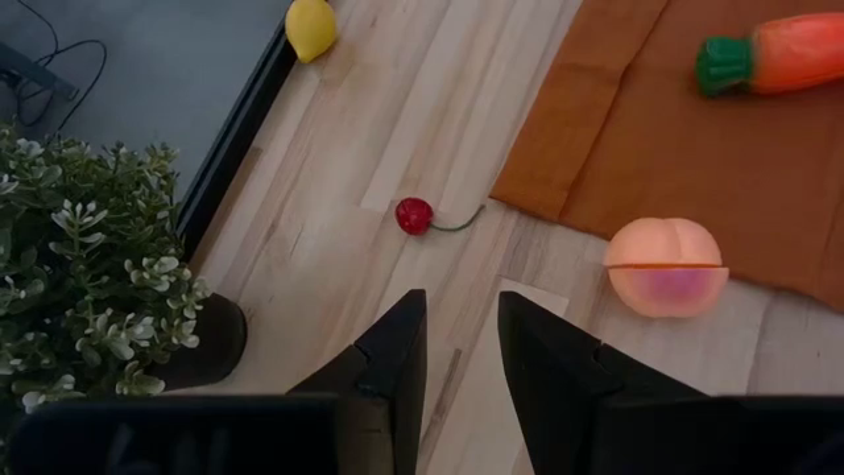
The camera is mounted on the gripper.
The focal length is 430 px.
Projected onto the approach axis, the distance from the fingertips to the carrot comes to 15 centimetres.
Given the stem near (458, 228) and the bushy potted plant, the closer one to the gripper is the bushy potted plant.
In this image, the carrot sits on the gripper's right.
The left/right displacement of the small red cherry near (414, 211) relative to the tool tip is 2 centimetres to the left.
